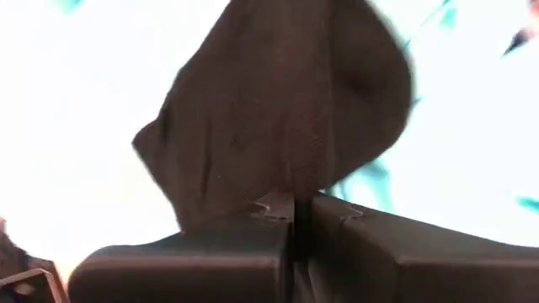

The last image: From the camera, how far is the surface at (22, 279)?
about 0.241 metres
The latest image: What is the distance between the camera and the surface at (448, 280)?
about 0.037 metres
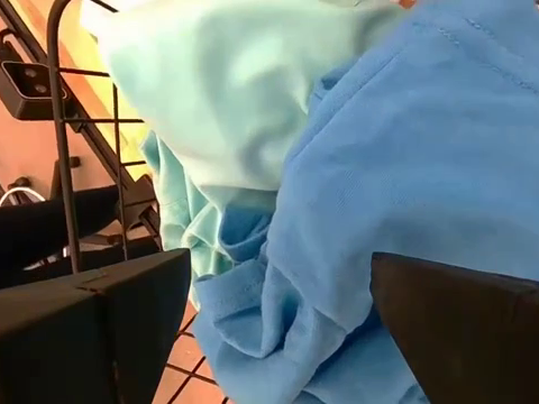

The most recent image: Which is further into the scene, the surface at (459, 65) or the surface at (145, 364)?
the surface at (459, 65)
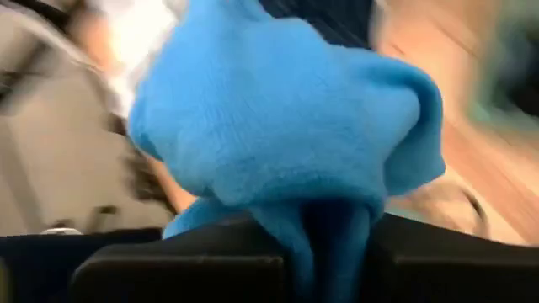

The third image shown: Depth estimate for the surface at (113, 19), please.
about 0.578 metres
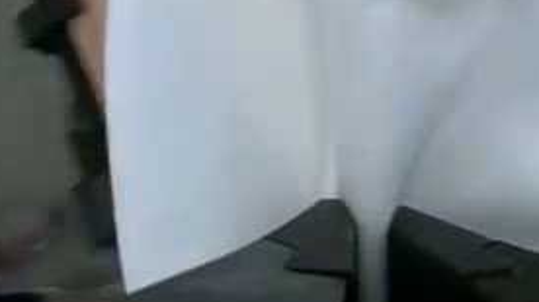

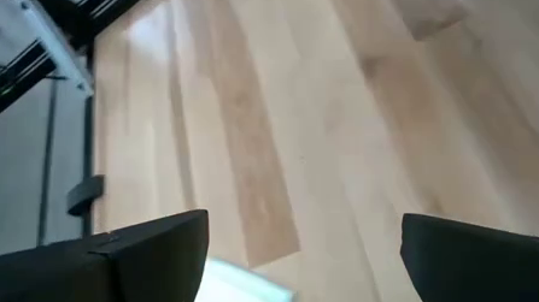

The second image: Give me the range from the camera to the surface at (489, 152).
about 0.112 metres
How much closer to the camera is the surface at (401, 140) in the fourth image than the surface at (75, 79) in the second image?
0.231 metres
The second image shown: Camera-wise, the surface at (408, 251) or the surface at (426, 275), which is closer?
the surface at (426, 275)
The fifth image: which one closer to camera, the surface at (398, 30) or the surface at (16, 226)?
the surface at (398, 30)
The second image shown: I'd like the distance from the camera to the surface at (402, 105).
about 0.112 metres
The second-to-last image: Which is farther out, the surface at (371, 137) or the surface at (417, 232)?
the surface at (371, 137)
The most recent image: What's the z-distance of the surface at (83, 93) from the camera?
about 0.525 metres
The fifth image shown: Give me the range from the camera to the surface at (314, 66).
about 0.339 metres
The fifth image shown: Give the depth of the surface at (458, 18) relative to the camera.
about 0.284 metres
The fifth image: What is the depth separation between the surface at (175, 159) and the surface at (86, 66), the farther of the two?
about 0.168 metres
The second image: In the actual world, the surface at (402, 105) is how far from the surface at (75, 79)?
about 0.326 metres
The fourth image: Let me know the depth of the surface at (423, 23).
about 0.104 metres
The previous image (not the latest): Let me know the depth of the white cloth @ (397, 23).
about 0.103 metres
